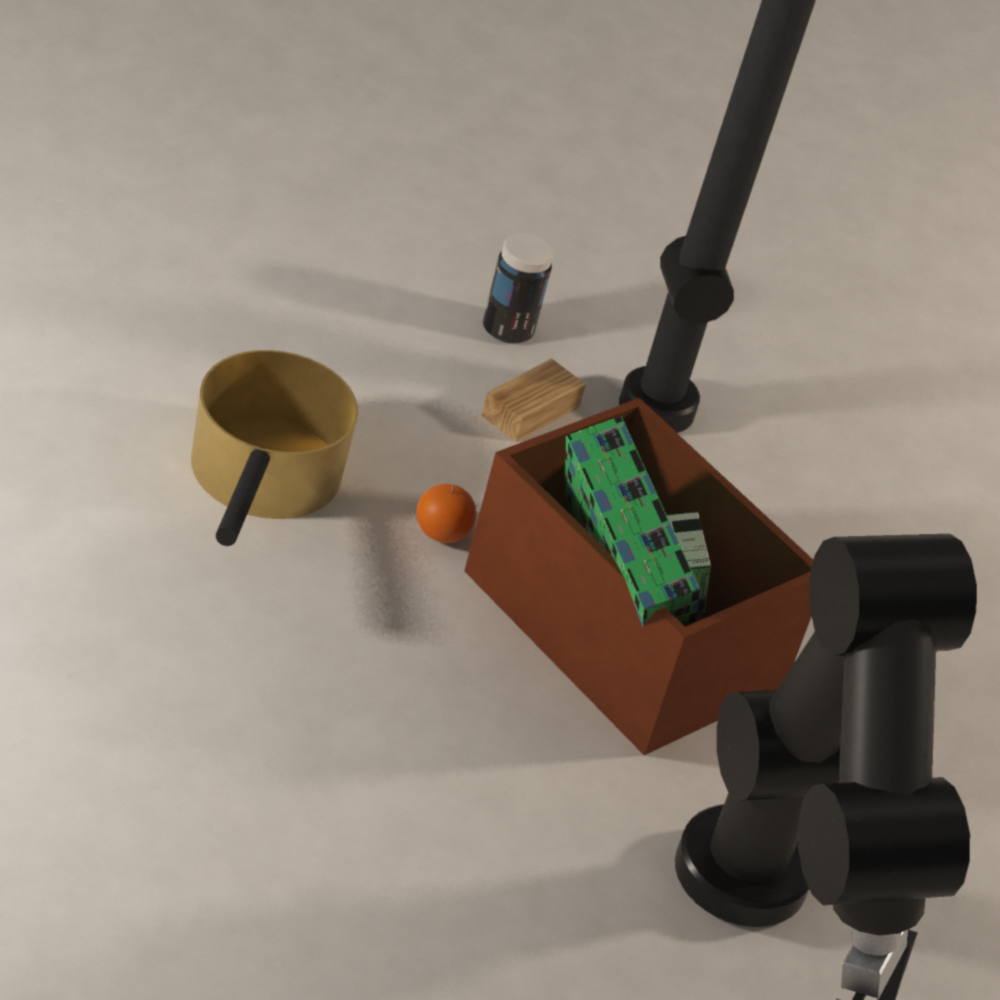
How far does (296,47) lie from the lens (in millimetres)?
3722

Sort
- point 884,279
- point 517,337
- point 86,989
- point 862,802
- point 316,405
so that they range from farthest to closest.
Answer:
point 884,279 → point 517,337 → point 316,405 → point 86,989 → point 862,802

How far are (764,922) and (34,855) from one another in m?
0.695

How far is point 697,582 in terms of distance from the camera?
2915 mm

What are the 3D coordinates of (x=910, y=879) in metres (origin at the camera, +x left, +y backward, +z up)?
(-0.338, -2.353, -0.313)

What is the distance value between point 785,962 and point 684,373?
78.7cm

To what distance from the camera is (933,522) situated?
3.255m

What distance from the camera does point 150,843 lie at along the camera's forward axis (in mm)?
2669

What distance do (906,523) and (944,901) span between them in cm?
56.5

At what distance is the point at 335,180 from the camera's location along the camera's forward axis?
3518 millimetres

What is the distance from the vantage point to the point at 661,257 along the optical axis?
3.194 metres

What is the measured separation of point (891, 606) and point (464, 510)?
73.1 centimetres

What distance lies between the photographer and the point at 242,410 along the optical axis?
313.7 centimetres

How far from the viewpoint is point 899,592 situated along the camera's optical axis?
2.404 meters

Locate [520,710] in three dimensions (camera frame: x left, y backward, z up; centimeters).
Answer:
(-2.1, -289.7, -21.4)

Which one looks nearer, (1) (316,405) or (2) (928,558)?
(2) (928,558)

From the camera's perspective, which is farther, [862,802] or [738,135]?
[738,135]
